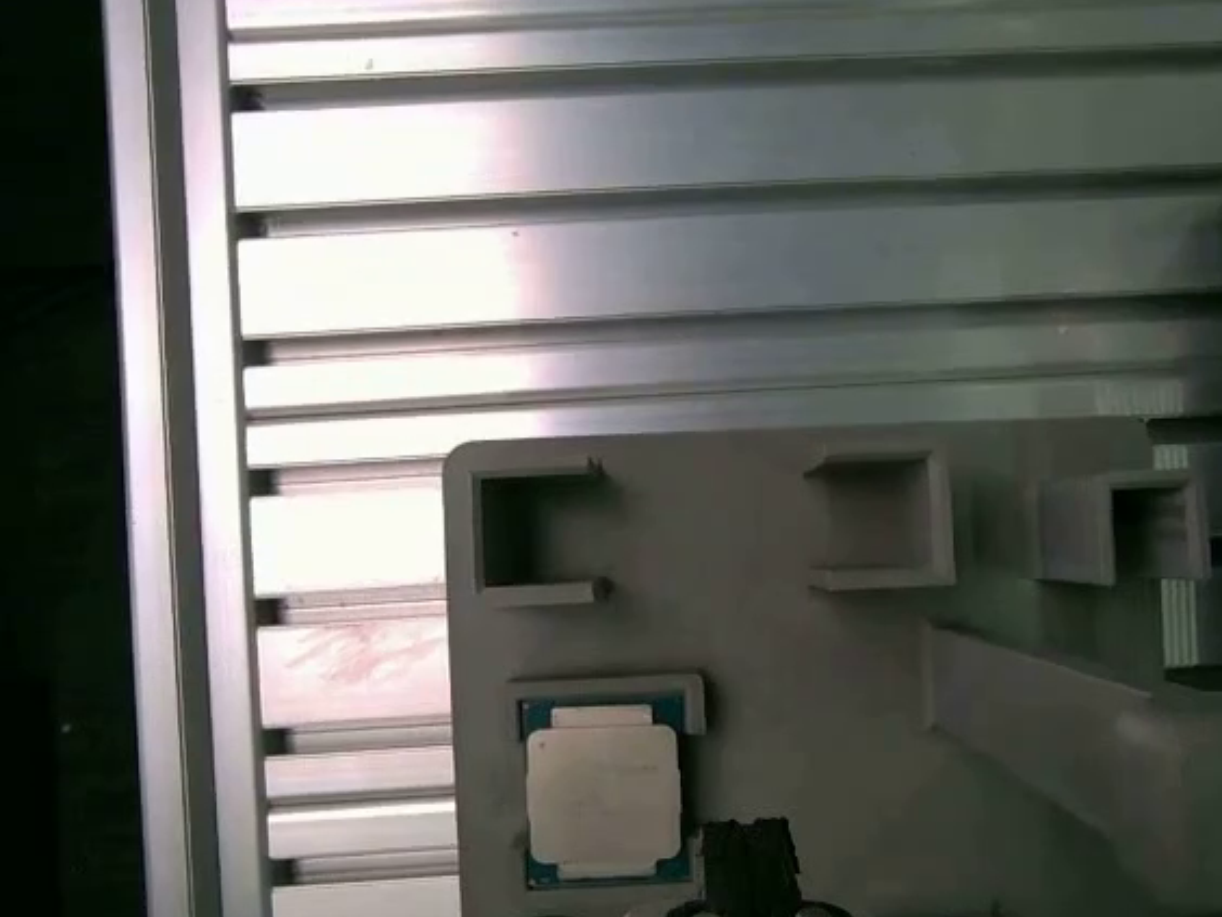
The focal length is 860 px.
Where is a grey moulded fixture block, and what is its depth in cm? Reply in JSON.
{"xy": [1134, 521], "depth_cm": 24.5}
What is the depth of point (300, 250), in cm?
26.3
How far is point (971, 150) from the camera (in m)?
0.269
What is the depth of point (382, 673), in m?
0.262
